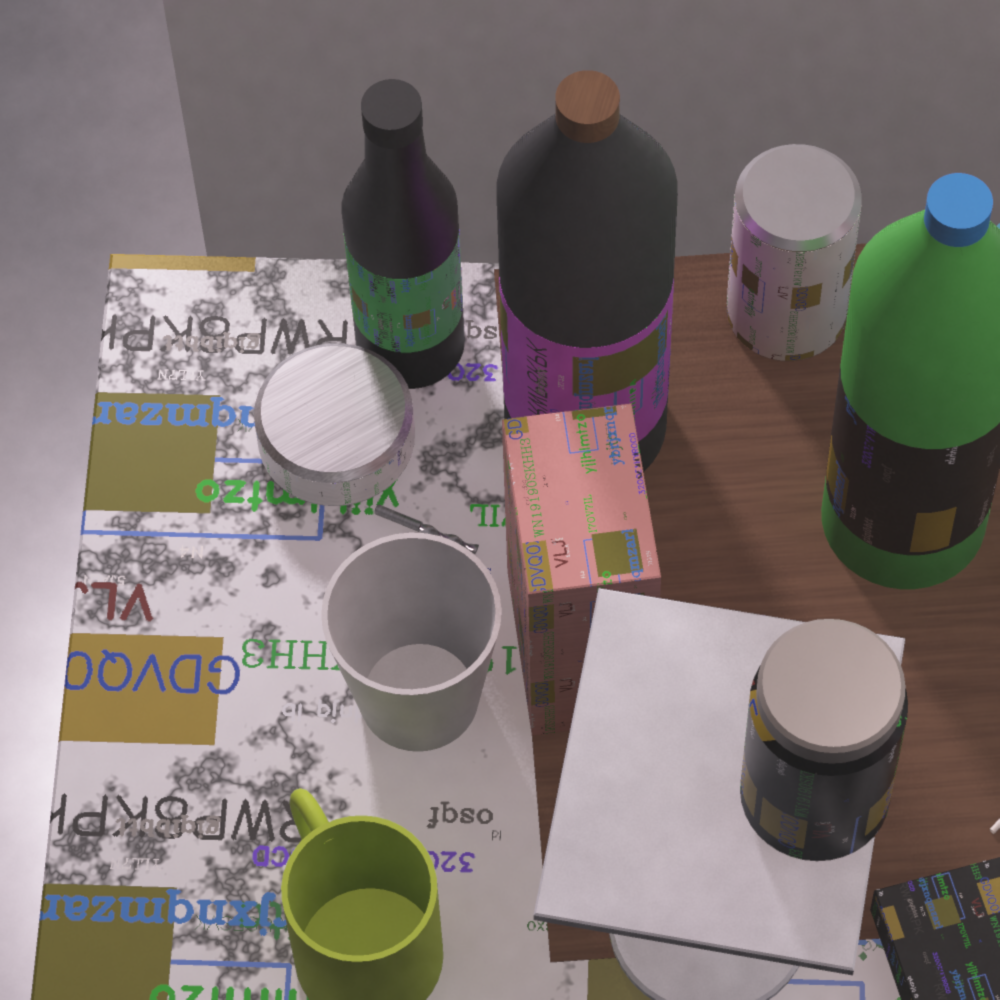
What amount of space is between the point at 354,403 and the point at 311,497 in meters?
0.055

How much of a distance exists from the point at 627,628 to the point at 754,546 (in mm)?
246

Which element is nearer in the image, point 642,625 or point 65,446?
point 642,625

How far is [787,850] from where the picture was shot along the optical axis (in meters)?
1.591

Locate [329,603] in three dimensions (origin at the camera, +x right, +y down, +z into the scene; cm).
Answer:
(-8.5, 5.2, 176.8)

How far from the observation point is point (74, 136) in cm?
304.6

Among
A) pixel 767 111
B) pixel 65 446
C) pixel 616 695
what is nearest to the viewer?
pixel 616 695

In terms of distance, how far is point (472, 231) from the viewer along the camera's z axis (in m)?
2.477

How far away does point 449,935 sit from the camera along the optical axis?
5.869ft

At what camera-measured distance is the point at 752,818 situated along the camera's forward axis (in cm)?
159.3

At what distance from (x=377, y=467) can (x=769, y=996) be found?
1.147 feet

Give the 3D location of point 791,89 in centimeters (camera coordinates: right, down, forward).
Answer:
(18.9, -26.7, 230.8)

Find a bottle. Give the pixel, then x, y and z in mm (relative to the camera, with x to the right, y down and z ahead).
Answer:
(919, 394), at (200, -50, 1692)

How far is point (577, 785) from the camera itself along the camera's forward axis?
162.0 cm

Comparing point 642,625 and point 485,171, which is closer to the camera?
point 642,625

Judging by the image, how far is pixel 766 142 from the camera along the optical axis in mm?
2364

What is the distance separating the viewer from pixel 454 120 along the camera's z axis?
2.356 metres

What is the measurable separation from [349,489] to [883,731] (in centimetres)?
46.8

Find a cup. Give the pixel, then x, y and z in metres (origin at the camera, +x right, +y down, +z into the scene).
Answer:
(413,636), at (-0.045, 0.071, 1.854)
